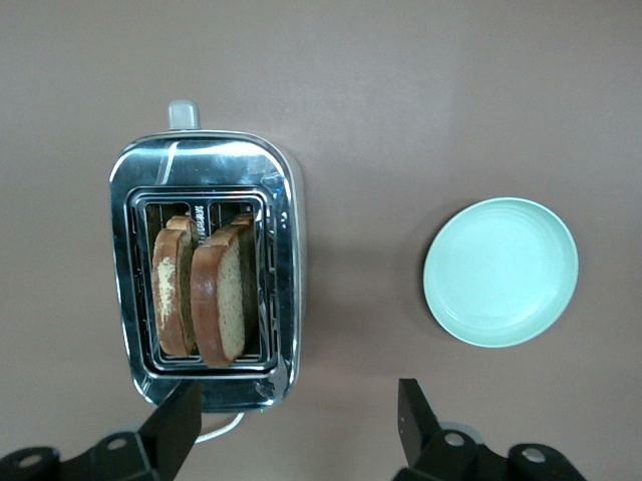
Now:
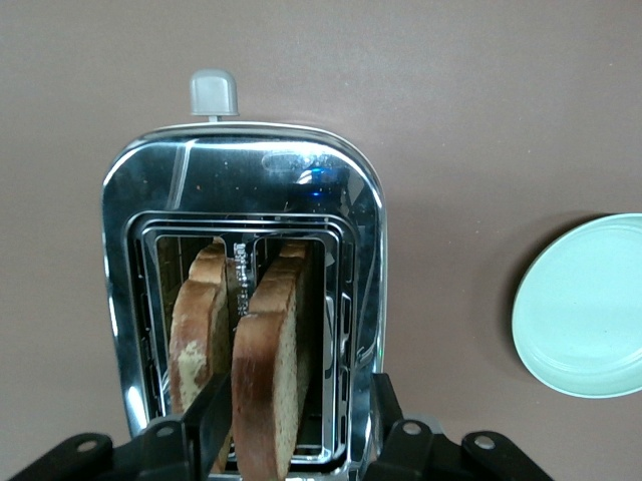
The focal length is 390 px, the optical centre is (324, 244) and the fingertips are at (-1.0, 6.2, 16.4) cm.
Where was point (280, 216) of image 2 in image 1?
[224, 187]
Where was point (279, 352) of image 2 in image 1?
[223, 268]
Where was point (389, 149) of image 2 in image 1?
[322, 157]
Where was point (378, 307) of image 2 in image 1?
[291, 247]
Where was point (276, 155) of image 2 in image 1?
[220, 149]
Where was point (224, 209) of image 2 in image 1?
[188, 183]
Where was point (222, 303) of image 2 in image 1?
[187, 242]
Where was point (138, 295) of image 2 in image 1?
[133, 245]
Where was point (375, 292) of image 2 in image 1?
[288, 236]
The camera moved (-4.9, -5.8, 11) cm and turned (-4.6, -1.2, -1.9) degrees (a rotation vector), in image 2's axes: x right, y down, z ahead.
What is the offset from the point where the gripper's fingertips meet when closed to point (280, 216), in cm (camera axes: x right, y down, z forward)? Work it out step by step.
Match in image 1: (224, 187)
Lens distortion: small
Without the rotation = (224, 187) rotated by (4.6, 1.2, 1.9) degrees = (234, 152)
Shift in y = 152 - 216 = -64 px
Pixels from centre = 152 - 244 = -92 px
Depth = (focal length * move down - pixels from centre * move ahead) / shift = (390 * (-5.8) - (-92) * 11) / (-64) = (-2262 - (-1012)) / (-64) = -1250 / (-64) = 19.5 cm
Right of the camera = (x - centre x) * depth / focal length = (280 - 324) * 19.5 / 390 = -2.2 cm
Down from the camera = (y - centre y) * depth / focal length = (216 - 244) * 19.5 / 390 = -1.4 cm
Offset = (right, down, depth) - fingertips = (-2.2, -1.4, 19.5) - (-1.0, 6.2, 16.4) = (-1.2, -7.6, 3.1) cm
Between the fingers? no
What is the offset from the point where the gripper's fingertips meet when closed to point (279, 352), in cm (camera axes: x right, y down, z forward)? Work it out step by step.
Match in image 1: (223, 268)
Lens distortion: small
Without the rotation = (223, 268) rotated by (4.6, 1.2, 1.9) degrees = (232, 233)
Shift in y = 233 - 352 = -119 px
Pixels from centre = 233 - 244 = -11 px
Depth = (focal length * move down - pixels from centre * move ahead) / shift = (390 * (-5.8) - (-11) * 11) / (-119) = (-2262 - (-121)) / (-119) = -2141 / (-119) = 18.0 cm
Right of the camera = (x - centre x) * depth / focal length = (279 - 324) * 18.0 / 390 = -2.1 cm
Down from the camera = (y - centre y) * depth / focal length = (352 - 244) * 18.0 / 390 = 5.0 cm
Offset = (right, down, depth) - fingertips = (-2.1, 5.0, 18.0) - (-1.0, 6.2, 16.4) = (-1.1, -1.2, 1.6) cm
Between the fingers? no
